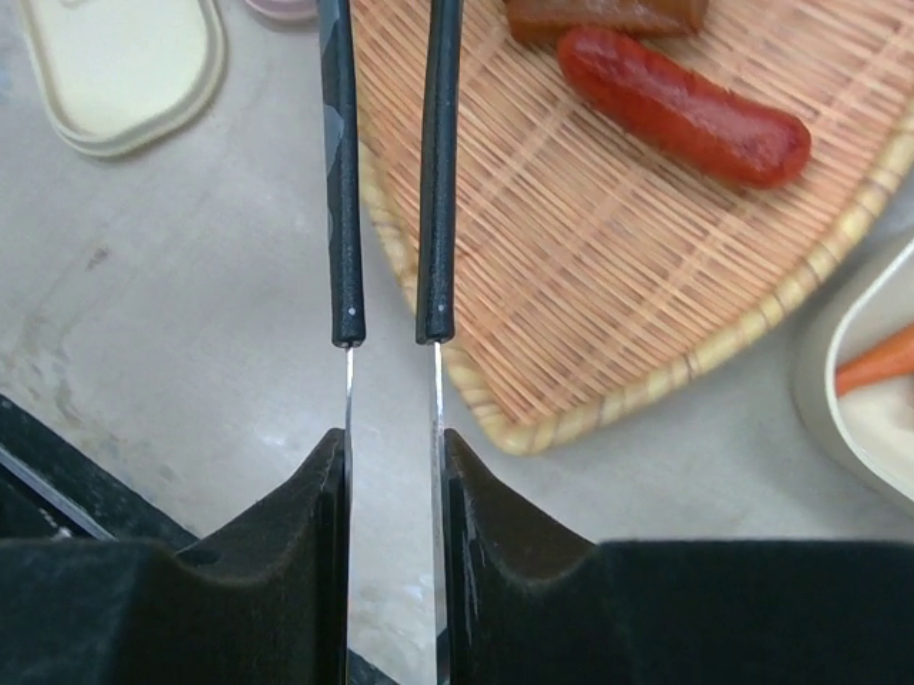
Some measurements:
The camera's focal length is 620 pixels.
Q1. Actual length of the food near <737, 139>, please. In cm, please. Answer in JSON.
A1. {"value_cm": 9.4}

